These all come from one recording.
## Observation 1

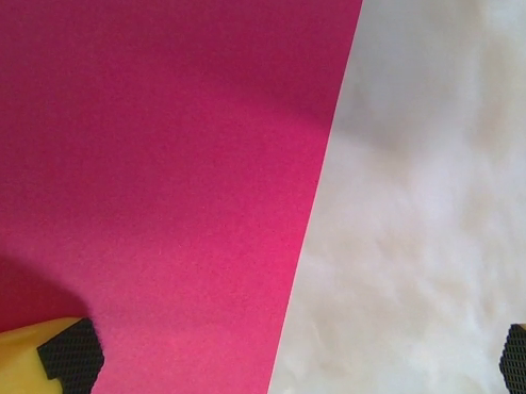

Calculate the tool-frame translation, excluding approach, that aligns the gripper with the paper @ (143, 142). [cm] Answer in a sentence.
It needs 3.3 centimetres left and 4.2 centimetres up.

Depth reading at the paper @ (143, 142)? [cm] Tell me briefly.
Roughly 8.7 centimetres from the viewpoint.

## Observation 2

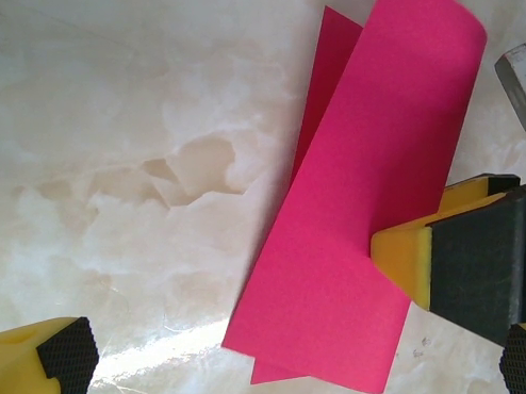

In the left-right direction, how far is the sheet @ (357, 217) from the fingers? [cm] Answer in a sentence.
I'd say 2.8 centimetres right.

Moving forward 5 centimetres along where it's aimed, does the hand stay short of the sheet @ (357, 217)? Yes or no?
yes

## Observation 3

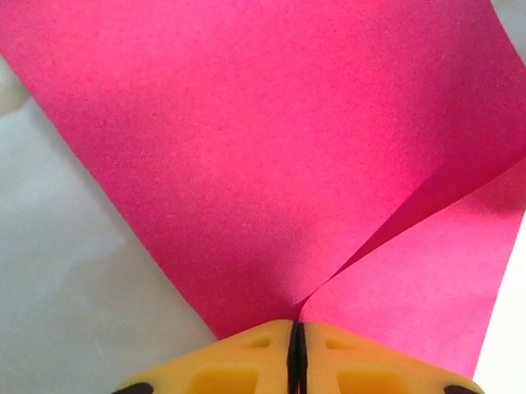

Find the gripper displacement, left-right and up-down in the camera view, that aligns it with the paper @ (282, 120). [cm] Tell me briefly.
About 0.4 centimetres left and 4.7 centimetres up.

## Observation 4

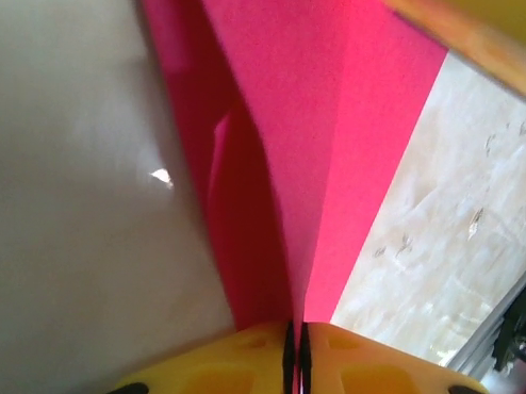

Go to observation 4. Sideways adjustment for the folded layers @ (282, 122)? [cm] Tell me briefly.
Probably 0.3 centimetres left.

